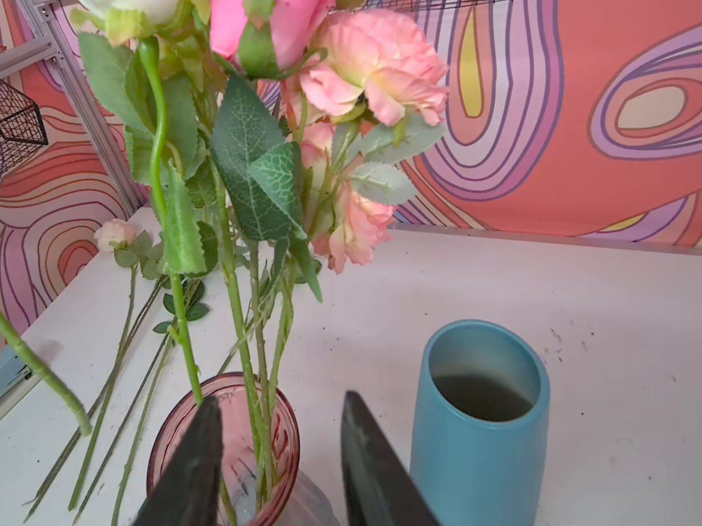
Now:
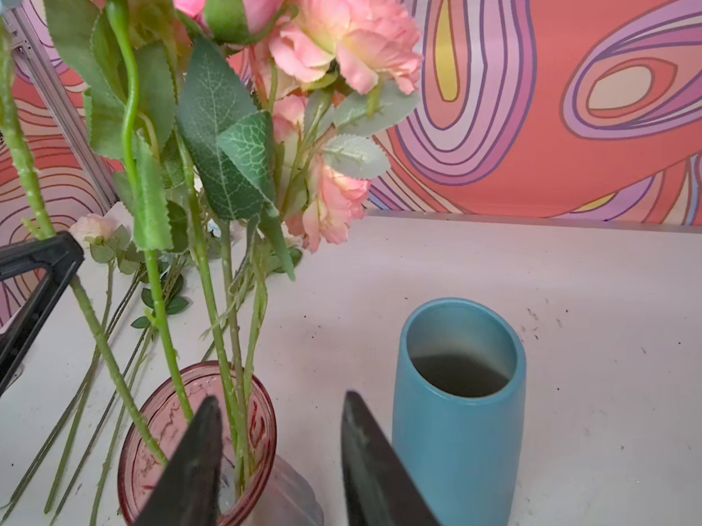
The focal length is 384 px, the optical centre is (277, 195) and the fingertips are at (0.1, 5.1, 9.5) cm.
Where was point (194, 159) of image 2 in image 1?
[226, 183]
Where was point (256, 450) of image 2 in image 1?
[279, 462]
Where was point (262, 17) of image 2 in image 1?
[291, 55]
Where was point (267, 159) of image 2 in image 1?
[295, 186]
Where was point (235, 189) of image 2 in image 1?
[264, 212]
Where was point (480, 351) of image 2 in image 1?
[503, 375]
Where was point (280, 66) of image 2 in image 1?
[311, 101]
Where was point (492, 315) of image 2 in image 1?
[516, 339]
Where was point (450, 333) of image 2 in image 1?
[473, 355]
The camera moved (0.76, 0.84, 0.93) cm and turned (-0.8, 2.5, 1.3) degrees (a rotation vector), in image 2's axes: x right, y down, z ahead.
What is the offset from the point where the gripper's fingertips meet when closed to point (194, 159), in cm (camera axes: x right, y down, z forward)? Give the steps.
Same point in image 1: (226, 183)
Lens distortion: small, but non-square pixels can throw off triangulation
Estimated depth ≈ 16.0 cm
Right of the camera = (x - centre x) * depth / focal length = (194 - 277) * 16.0 / 384 = -3.5 cm
Down from the camera = (y - centre y) * depth / focal length = (159 - 195) * 16.0 / 384 = -1.5 cm
From the fingertips = (right, down, depth) - fingertips = (-3.5, -1.5, 16.0) - (0.1, 5.1, 9.5) = (-3.6, -6.6, 6.5) cm
Between the fingers? no
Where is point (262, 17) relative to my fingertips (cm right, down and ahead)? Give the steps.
Same point in image 1: (291, 55)
Lens distortion: small
With the camera's turn undone = (291, 55) rotated by (0.8, -2.5, -1.3) degrees = (271, 49)
Disparity in y = 49 - 17 = 32 px
Pixels from centre = 49 - 195 = -146 px
Depth = (focal length * move down - pixels from centre * move ahead) / disparity = (384 * 0.84 - (-146) * 0.93) / 32 = (322.56 - (-135.78)) / 32 = 458.34 / 32 = 14.3 cm
Right of the camera ≈ -0.6 cm
Down from the camera ≈ -6.2 cm
From the fingertips = (right, down, depth) - fingertips = (-0.6, -6.2, 14.3) - (0.1, 5.1, 9.5) = (-0.7, -11.3, 4.8) cm
Between the fingers? no
